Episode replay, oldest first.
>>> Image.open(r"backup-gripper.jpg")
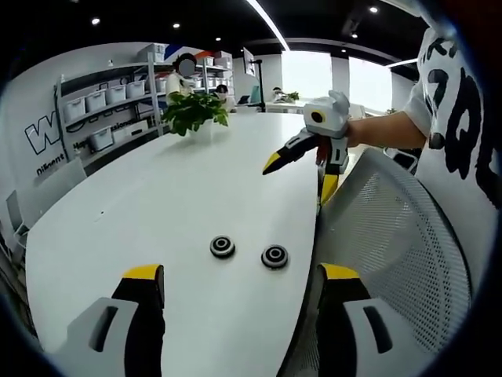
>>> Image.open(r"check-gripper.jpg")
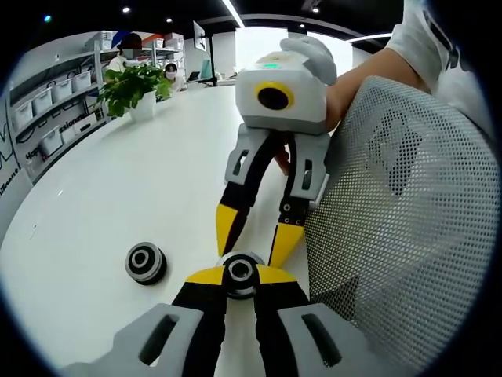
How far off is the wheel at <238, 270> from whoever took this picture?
12.9 cm.
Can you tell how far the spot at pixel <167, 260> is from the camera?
14.6 cm.
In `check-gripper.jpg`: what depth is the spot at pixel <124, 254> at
14.5 cm.
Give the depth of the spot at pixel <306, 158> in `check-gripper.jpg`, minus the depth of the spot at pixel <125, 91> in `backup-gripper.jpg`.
-133.3 cm.
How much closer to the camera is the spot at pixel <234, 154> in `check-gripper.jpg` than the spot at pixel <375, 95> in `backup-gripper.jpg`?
300.2 cm.
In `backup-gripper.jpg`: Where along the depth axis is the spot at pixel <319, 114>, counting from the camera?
23.8 cm.
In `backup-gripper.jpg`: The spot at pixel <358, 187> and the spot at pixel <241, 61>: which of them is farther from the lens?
The spot at pixel <241, 61>.
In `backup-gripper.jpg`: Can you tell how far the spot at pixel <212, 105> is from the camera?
76.2 cm.
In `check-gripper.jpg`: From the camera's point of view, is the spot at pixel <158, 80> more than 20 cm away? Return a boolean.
True
